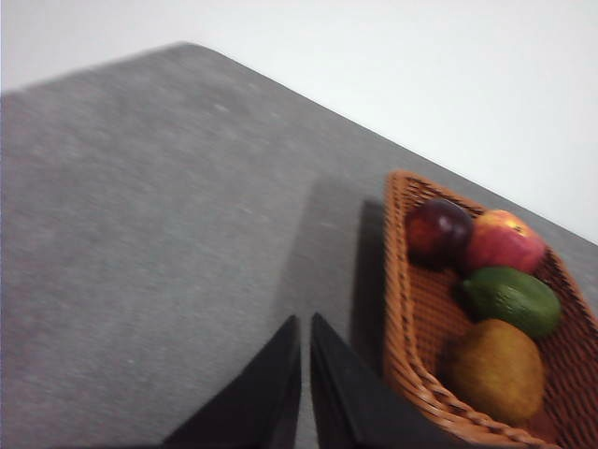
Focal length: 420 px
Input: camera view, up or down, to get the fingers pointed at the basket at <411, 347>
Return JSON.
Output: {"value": "down"}
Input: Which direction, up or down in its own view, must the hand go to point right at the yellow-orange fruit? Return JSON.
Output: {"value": "down"}
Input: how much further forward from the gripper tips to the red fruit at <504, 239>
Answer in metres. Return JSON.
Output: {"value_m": 0.248}
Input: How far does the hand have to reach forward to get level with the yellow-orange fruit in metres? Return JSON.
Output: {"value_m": 0.107}
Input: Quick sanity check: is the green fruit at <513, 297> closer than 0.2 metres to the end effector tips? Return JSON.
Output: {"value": false}
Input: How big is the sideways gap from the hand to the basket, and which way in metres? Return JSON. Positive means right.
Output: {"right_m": 0.055}
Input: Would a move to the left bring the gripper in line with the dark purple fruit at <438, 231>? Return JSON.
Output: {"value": false}
